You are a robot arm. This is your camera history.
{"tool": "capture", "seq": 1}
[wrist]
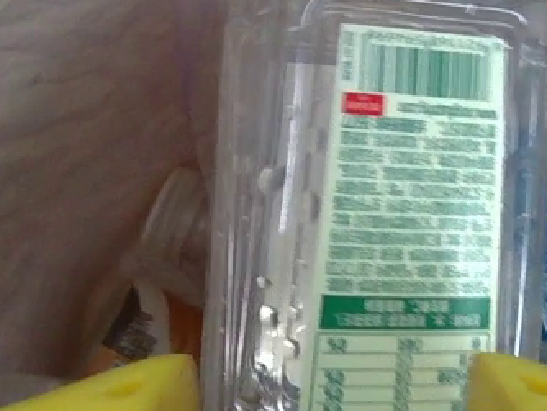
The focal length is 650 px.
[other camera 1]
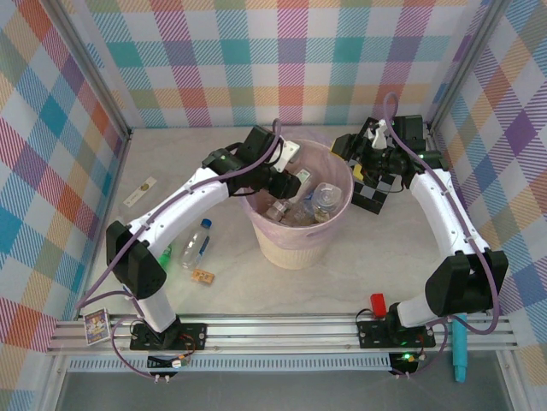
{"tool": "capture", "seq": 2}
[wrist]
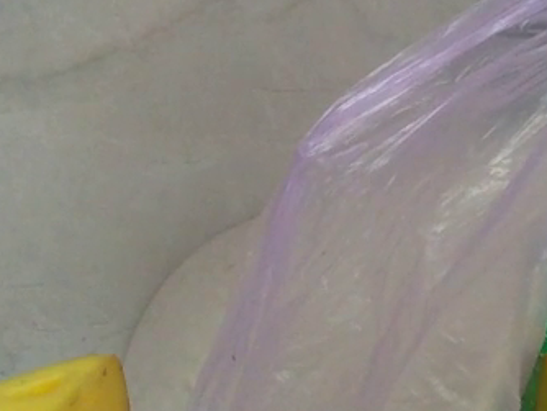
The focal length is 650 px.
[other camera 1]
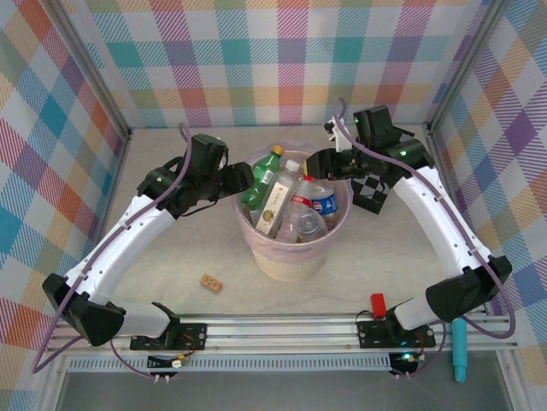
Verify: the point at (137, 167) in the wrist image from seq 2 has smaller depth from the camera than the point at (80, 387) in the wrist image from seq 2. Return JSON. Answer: {"result": false}
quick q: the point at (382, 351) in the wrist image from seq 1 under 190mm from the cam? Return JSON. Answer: {"result": true}
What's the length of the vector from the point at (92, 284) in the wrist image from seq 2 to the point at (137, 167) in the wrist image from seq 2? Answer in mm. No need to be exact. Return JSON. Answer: {"result_mm": 66}
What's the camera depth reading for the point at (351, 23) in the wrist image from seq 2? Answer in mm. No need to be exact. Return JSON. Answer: {"result_mm": 424}
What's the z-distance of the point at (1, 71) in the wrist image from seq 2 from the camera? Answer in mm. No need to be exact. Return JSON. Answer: {"result_mm": 340}
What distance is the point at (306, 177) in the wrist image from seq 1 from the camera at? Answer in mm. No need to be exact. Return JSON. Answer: {"result_mm": 90}
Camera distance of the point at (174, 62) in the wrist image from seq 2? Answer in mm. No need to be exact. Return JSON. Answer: {"result_mm": 376}
